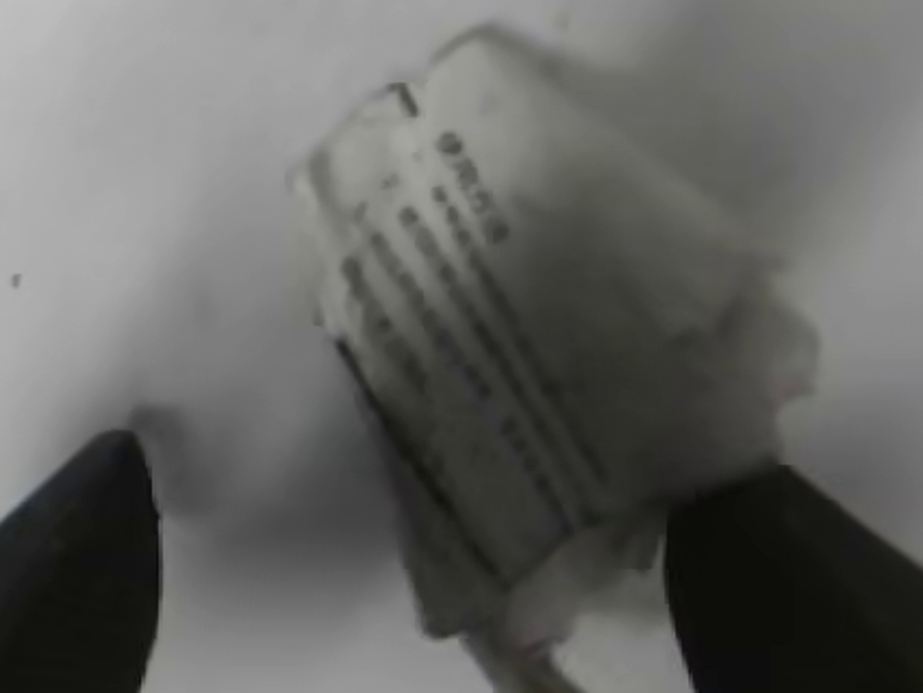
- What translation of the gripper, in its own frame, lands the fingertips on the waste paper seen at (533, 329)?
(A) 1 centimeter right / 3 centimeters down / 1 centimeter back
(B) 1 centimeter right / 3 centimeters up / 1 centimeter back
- (B) 1 centimeter right / 3 centimeters up / 1 centimeter back
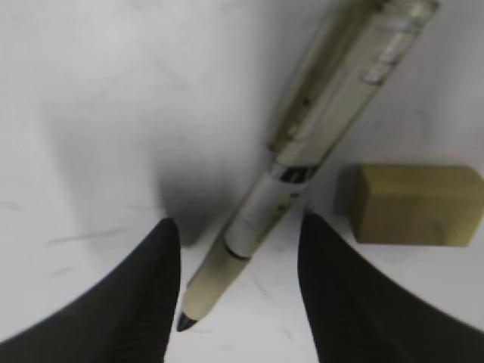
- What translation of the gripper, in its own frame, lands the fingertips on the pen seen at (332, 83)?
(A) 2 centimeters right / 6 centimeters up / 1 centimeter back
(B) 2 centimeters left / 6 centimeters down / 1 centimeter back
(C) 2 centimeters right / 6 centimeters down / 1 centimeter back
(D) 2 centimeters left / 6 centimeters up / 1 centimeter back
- (A) 2 centimeters right / 6 centimeters up / 1 centimeter back
